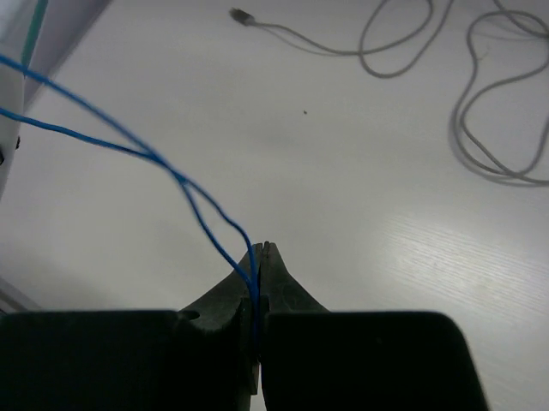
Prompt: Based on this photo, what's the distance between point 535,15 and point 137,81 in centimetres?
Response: 55.4 centimeters

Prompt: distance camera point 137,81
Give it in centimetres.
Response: 53.7 centimeters

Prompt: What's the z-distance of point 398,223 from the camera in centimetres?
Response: 35.9 centimeters

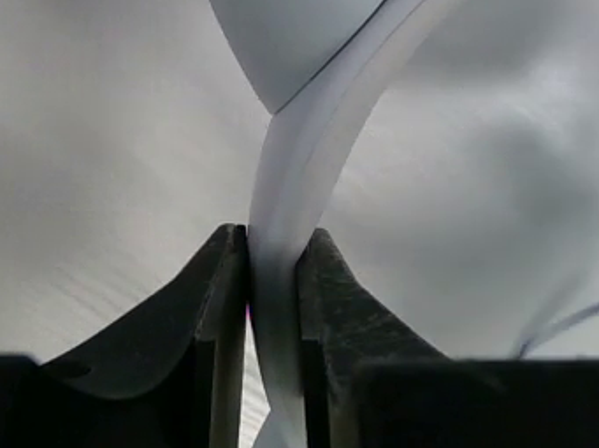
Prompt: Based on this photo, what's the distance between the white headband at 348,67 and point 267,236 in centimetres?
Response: 3.2 centimeters

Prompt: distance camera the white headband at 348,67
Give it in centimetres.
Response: 10.8 centimeters

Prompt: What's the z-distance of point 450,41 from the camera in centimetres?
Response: 20.4 centimeters

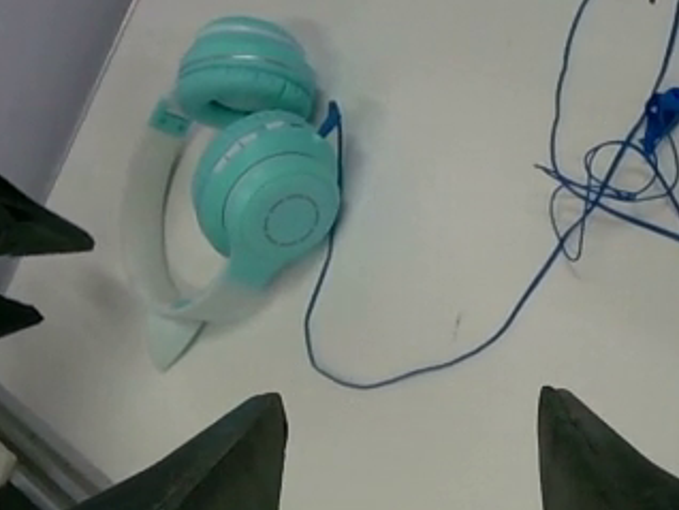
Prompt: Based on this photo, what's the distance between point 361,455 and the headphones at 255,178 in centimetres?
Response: 15.9 centimeters

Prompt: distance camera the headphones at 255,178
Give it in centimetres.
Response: 46.3 centimeters

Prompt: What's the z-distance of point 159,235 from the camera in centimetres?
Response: 62.4 centimeters

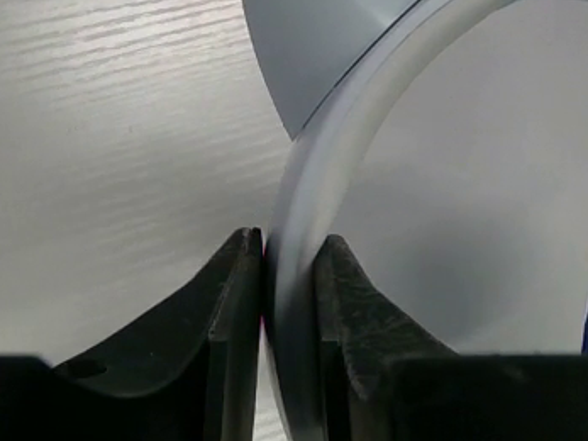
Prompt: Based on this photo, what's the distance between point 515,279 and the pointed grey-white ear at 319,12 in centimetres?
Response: 20.5 centimeters

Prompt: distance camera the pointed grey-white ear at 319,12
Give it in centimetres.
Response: 12.6 centimeters

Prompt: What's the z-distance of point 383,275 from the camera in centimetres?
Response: 27.5 centimeters

